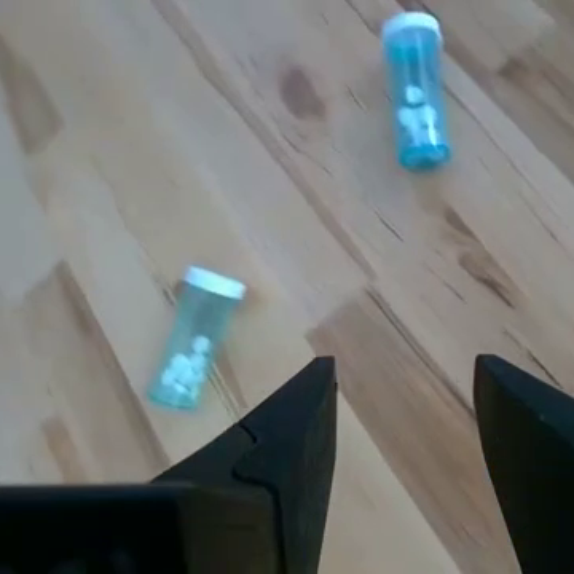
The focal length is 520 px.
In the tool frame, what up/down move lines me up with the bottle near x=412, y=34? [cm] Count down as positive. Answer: -8.0
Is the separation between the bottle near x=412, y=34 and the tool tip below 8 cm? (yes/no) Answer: no
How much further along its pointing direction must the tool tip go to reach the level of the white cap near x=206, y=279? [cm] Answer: 11.8
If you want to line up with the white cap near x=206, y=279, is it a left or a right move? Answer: left
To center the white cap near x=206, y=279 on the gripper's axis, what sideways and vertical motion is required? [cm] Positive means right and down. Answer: (-8.1, 2.1)
